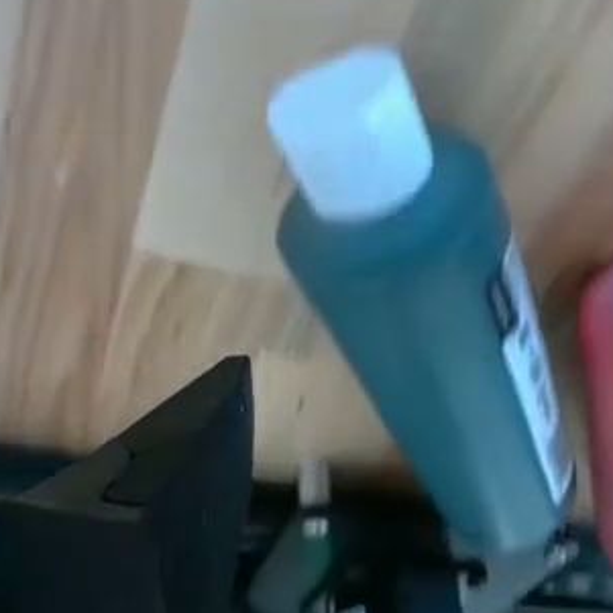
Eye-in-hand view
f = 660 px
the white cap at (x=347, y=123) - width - 2.7 cm.
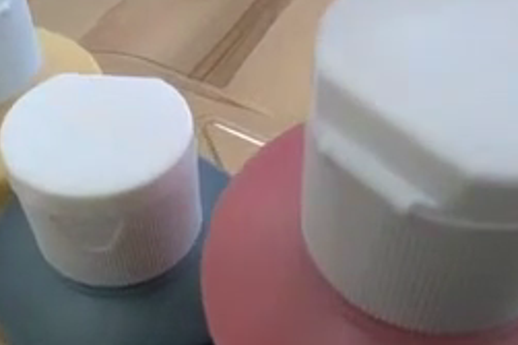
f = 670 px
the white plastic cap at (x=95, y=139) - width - 2.6 cm.
